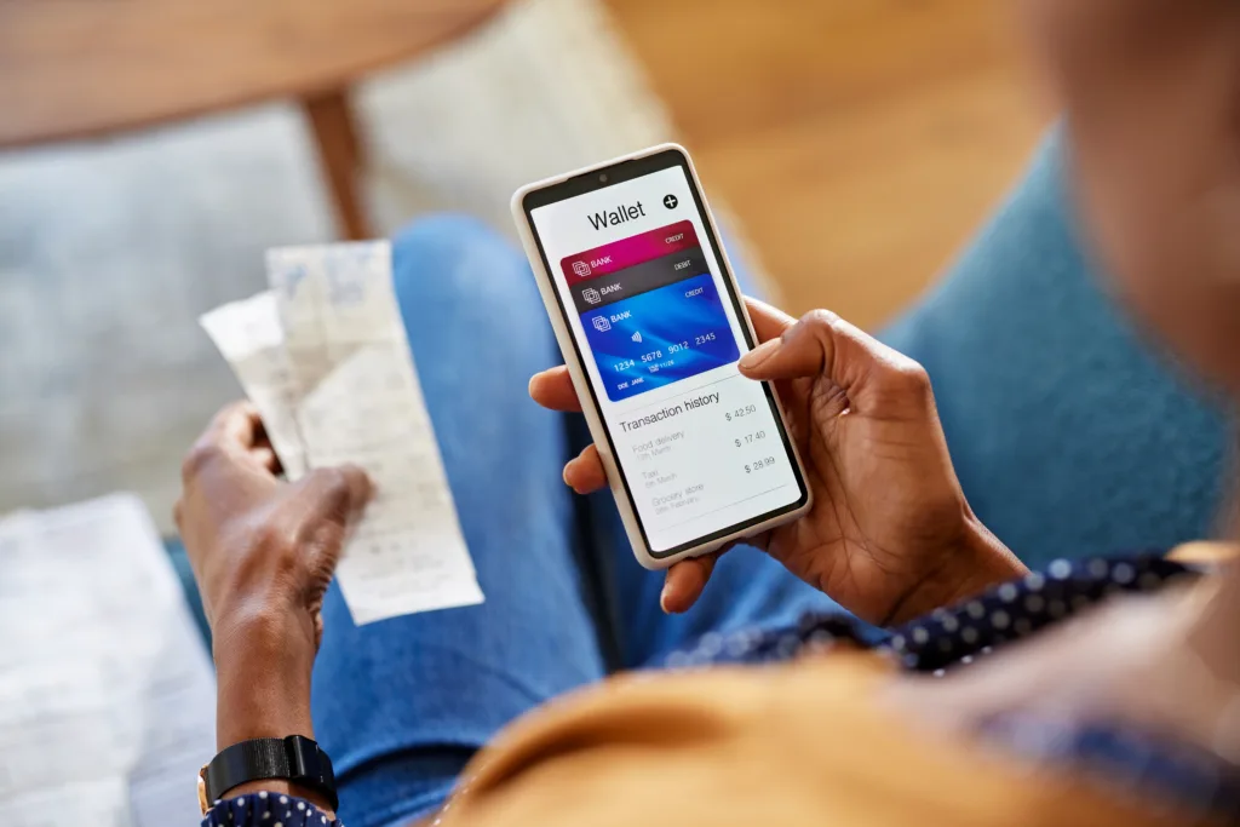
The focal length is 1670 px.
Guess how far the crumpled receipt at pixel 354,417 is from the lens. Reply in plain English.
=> The depth is 0.734 metres.
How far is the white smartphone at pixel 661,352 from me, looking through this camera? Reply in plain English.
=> 0.682 metres, roughly.
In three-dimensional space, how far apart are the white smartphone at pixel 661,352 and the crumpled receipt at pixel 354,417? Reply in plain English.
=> Roughly 0.146 metres.
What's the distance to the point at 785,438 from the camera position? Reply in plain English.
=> Depth: 0.685 metres.
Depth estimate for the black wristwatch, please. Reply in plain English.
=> It's 0.602 metres away.
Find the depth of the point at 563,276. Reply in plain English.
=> Roughly 0.679 metres.
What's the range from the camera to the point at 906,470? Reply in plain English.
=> Around 0.637 metres.
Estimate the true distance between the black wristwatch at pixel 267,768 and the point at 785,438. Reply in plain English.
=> Straight line: 0.242 metres.
